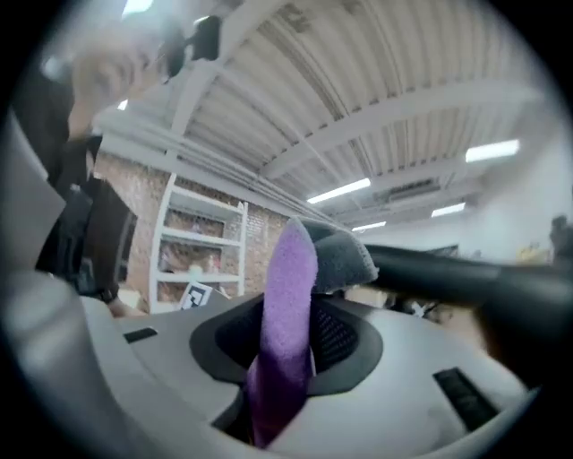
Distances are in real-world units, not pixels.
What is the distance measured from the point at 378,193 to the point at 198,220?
396.5 centimetres

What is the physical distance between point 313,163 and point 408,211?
153.67 inches

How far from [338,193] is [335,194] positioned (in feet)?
0.211

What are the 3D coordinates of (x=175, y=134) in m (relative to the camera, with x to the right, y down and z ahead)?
(-1.420, -1.142, 1.203)

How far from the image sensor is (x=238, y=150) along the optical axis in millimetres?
2044

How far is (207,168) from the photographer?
200.2 cm

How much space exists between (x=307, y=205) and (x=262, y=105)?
2335 mm

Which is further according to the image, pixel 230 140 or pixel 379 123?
pixel 230 140

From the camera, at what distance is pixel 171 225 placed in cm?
149.8

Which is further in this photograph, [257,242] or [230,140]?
[257,242]

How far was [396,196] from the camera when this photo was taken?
9.335 feet

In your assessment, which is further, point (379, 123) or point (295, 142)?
point (295, 142)

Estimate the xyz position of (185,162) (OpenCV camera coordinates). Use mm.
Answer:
(-1626, -1002, 1732)

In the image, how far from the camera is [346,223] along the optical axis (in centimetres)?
500.8

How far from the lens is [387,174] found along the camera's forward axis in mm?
2338

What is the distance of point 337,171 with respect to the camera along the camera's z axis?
2510mm

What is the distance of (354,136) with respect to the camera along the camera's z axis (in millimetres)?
1415

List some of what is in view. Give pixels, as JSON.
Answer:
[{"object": "cloth", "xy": [292, 279]}]
